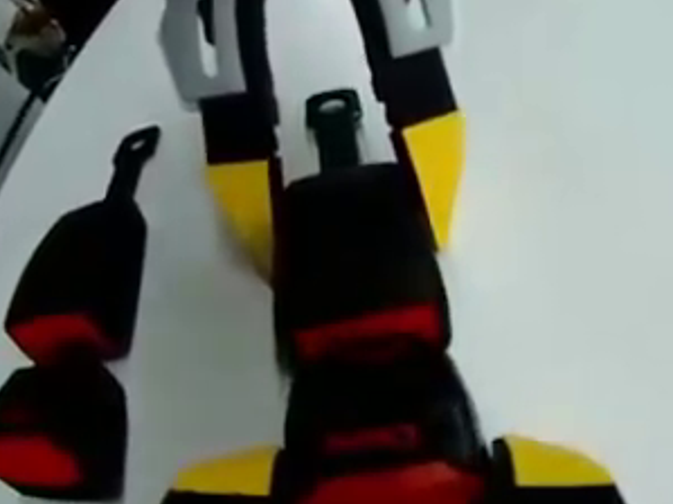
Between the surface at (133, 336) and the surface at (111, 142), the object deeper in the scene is the surface at (111, 142).
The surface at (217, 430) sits 14.5 cm from the camera.
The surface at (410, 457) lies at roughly 10.0 cm from the camera.
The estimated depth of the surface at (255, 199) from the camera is 15.5 cm.
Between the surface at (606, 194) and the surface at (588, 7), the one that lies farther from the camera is the surface at (588, 7).
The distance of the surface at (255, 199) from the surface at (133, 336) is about 7.7 cm.
